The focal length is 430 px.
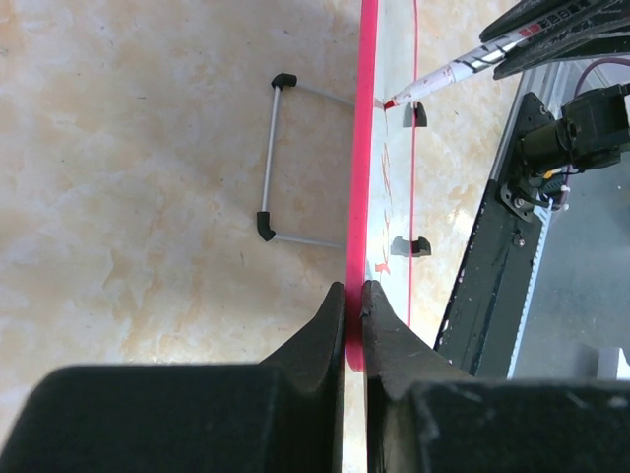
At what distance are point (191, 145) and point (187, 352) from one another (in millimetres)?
162

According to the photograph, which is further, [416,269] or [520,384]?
[416,269]

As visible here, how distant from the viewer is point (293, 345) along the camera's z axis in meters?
0.092

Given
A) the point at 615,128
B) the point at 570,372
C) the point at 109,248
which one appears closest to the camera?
the point at 109,248

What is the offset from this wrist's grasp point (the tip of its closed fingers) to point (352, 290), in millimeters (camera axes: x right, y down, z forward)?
(-3, -2, -15)

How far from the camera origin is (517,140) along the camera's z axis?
0.567 m

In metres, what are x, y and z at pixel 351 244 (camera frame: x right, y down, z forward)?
(0.013, 0.003, 0.144)

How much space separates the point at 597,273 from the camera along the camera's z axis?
0.636 metres

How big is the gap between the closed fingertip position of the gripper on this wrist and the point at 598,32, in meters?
0.141

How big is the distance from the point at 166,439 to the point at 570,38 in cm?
19.9

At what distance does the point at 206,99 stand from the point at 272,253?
0.460ft

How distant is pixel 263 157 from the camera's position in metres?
0.382

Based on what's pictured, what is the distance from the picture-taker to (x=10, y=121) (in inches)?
11.69

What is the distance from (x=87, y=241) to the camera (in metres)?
0.308

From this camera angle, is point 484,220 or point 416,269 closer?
point 416,269

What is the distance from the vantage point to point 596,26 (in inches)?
6.17

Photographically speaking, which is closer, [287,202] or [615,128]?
[287,202]

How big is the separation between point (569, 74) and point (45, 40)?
0.738 meters

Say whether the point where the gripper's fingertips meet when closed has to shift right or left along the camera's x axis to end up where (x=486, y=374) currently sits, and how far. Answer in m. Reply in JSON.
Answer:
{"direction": "right", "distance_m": 0.184}

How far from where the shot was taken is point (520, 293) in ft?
1.735

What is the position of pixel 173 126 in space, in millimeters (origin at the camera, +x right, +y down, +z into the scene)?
(-111, -87, 348)

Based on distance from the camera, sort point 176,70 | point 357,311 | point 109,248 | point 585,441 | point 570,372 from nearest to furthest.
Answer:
point 585,441 → point 357,311 → point 109,248 → point 176,70 → point 570,372

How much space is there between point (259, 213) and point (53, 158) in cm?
14.9

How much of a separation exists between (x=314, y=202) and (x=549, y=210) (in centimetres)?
39.1

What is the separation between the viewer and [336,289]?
0.133m

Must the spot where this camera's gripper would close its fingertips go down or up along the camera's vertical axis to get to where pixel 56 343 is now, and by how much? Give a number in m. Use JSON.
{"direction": "down", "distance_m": 0.050}

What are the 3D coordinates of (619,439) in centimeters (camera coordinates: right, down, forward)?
(2.3, 1.5, 2.9)
